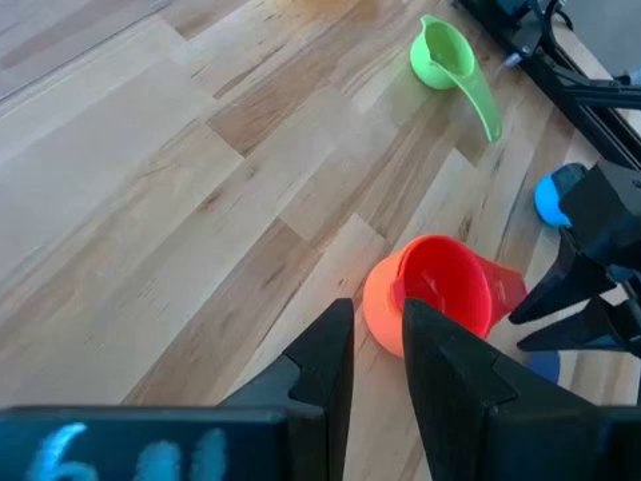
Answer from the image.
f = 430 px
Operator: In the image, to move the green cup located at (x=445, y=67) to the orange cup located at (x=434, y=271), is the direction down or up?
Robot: down
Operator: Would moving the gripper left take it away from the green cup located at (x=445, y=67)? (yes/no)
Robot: yes
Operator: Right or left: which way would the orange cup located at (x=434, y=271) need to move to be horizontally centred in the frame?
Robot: left
